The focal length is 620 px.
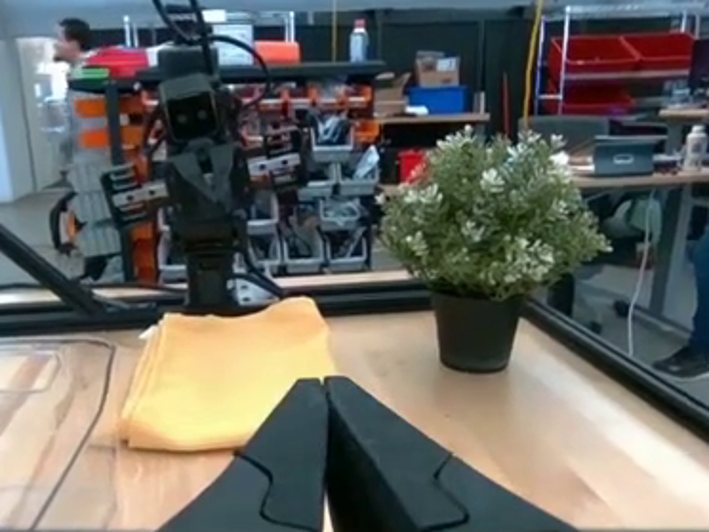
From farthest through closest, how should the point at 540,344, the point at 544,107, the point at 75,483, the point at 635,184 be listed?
1. the point at 544,107
2. the point at 635,184
3. the point at 540,344
4. the point at 75,483

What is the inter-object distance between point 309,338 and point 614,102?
386.9 centimetres

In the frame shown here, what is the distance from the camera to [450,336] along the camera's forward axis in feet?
1.940

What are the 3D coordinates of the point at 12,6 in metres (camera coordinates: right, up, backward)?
(-2.464, 1.879, -4.204)

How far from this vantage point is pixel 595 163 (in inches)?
100.82

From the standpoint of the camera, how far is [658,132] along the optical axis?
3688mm

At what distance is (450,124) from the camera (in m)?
3.701

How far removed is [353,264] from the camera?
7.587ft

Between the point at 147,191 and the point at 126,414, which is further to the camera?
the point at 147,191

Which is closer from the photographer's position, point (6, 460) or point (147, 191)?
point (6, 460)

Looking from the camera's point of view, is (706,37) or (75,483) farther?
(706,37)

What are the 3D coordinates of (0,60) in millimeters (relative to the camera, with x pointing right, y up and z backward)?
(-2589, 1520, -4251)

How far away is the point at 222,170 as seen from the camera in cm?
51.1

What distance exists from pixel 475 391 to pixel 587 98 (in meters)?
3.805

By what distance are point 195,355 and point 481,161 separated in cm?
31.3

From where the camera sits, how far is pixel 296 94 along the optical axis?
7.140ft

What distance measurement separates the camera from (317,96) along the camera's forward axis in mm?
2178

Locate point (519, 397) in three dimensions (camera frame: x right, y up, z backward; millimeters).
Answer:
(137, -112, -545)

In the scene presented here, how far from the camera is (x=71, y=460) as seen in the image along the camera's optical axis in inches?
16.82

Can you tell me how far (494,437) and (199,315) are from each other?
0.360m

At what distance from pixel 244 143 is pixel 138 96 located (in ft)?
6.320

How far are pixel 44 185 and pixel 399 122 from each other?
9.240ft

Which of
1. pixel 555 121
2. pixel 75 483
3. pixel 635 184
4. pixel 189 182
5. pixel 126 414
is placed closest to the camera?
pixel 75 483
